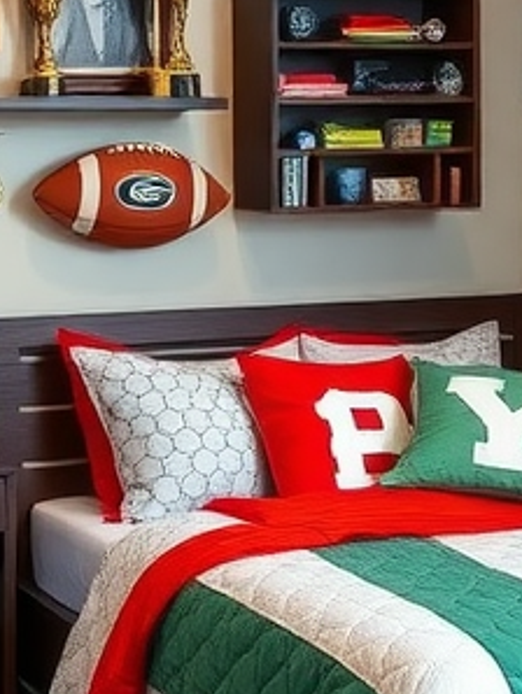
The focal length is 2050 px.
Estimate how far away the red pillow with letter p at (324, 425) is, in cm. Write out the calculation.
Edges: (248, 408), (412, 408)
Physical size ≈ 33.9 cm
Apparent size = 412 - 248 = 164 px
Distance from the camera = focal length × physical size / apparent size = 2050 × 33.9 / 164 = 423.8 cm
